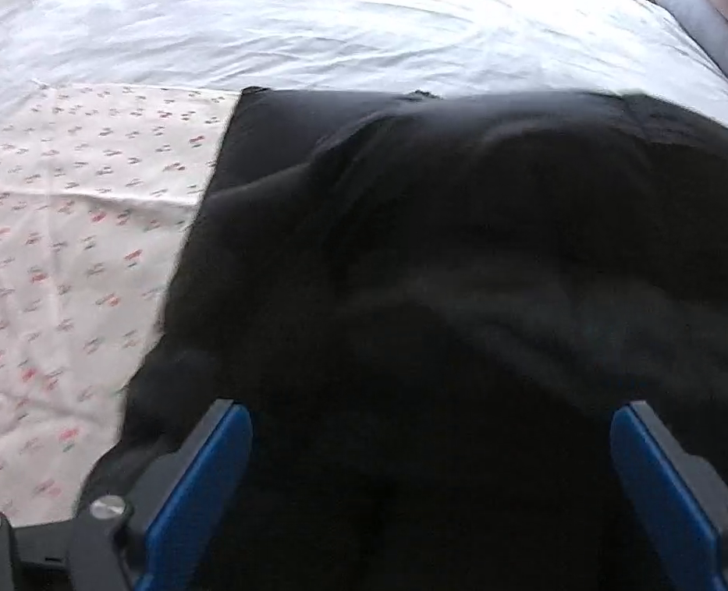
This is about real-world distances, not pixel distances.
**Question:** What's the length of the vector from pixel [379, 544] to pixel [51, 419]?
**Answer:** About 23.0 cm

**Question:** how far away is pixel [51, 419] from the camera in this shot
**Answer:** About 26.9 cm

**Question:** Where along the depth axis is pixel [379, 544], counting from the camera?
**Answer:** About 20.7 cm

